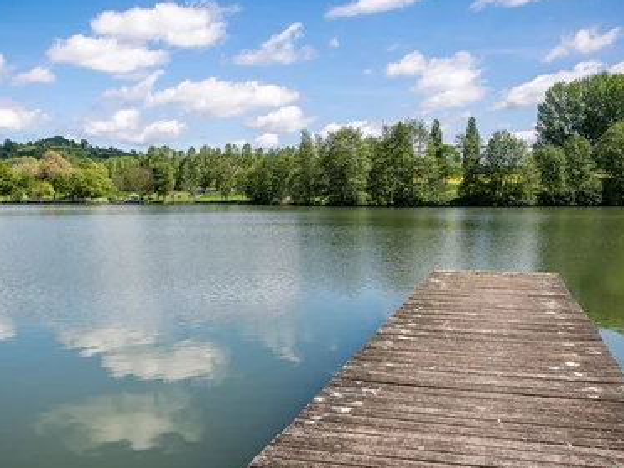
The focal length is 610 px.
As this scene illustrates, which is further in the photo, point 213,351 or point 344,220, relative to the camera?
point 344,220

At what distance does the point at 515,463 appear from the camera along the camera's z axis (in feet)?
15.1

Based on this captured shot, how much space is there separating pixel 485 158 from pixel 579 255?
5222cm

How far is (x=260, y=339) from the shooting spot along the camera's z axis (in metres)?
11.4

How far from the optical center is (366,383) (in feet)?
22.1

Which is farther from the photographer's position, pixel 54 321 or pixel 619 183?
pixel 619 183

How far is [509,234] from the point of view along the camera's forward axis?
112 ft

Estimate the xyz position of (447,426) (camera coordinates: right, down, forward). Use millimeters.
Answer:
(1189, 1703, 5379)

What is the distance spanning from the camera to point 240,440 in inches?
269

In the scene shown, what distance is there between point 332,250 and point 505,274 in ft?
37.4

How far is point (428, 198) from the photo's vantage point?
76.3m

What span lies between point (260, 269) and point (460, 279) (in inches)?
319

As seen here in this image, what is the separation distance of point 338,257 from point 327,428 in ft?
60.3

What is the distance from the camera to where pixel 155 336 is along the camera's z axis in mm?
11808

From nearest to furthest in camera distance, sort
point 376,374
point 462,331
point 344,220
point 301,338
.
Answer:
point 376,374 < point 462,331 < point 301,338 < point 344,220

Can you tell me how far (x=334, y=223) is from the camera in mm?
43698

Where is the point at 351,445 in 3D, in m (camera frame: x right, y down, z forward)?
(0.32, 1.73, 4.97)

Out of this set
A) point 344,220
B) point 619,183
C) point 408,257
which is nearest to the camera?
point 408,257

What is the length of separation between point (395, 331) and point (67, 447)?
4.84 m

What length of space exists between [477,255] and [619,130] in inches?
2147

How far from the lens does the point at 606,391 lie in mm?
6371

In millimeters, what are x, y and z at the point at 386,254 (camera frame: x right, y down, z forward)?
(3013, 827, 24815)

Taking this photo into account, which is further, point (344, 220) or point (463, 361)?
point (344, 220)
